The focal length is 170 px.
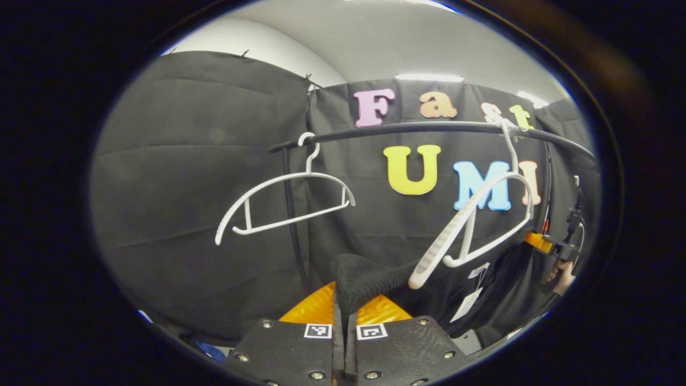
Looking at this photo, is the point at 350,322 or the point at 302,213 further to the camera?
the point at 302,213

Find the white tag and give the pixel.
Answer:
[465,305]

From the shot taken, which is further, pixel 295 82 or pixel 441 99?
pixel 295 82

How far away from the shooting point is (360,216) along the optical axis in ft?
3.53

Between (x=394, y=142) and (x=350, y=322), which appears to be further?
(x=394, y=142)

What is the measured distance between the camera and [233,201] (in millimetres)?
691

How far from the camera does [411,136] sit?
95.4 cm

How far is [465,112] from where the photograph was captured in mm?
771

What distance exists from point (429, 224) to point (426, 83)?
3.576ft

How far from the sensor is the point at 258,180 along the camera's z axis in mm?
824

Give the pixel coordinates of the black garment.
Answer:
(370, 273)

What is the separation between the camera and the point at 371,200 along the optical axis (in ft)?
3.48

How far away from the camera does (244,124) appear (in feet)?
2.35

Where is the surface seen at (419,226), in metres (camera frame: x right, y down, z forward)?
(0.473, 0.214, 0.952)

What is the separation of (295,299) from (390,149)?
4.291 ft

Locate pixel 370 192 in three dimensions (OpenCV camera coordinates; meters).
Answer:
(0.179, -0.021, 1.068)

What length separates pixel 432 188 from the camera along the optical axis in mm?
934

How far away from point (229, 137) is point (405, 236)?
1157 mm

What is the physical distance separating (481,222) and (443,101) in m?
0.92
